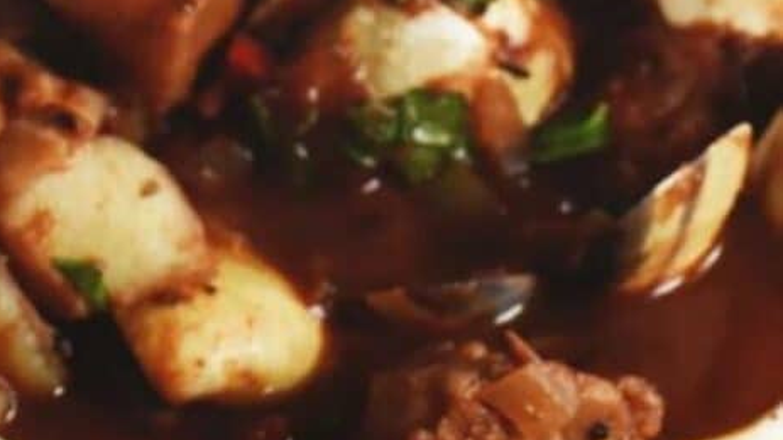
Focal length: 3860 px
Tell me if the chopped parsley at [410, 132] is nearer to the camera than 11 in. nope
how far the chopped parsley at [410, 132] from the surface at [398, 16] ~0.6 in
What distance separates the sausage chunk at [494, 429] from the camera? ~18.2 in
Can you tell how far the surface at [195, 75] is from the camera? ~20.3 in
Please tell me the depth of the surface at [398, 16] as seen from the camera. ~20.0 in
